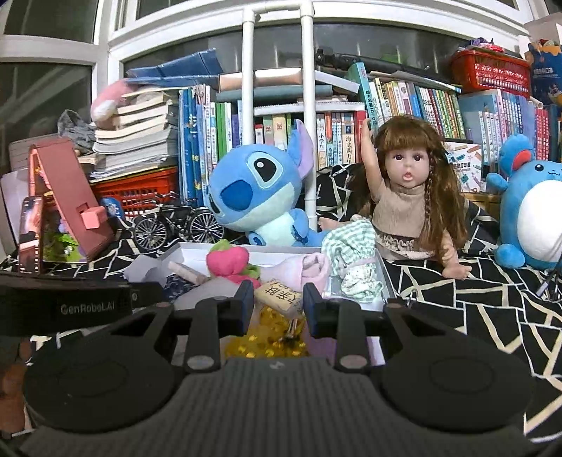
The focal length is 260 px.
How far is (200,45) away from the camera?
0.606 m

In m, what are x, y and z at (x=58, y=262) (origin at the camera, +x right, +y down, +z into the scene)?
(-0.448, 0.079, 0.394)

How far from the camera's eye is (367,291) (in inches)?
10.39

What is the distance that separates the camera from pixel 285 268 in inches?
9.79

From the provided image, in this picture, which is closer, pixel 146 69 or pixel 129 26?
pixel 146 69

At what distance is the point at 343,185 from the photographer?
44.5 cm

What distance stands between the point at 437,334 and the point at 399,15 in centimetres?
74.4

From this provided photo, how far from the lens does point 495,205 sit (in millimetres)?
376

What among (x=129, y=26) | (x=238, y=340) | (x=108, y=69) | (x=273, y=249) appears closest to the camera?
(x=238, y=340)

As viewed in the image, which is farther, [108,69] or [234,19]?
[108,69]

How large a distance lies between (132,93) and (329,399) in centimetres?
60.2

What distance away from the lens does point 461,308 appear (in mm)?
243

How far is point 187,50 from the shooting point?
2.014 feet

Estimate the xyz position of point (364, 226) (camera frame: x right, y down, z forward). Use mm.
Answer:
(101, 2, 294)

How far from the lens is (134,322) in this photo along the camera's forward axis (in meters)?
0.073

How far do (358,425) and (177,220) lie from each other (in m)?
0.475

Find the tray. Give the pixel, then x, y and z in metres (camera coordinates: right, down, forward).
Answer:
(385, 278), at (0.124, 0.062, 0.281)

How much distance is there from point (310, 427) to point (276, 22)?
756mm
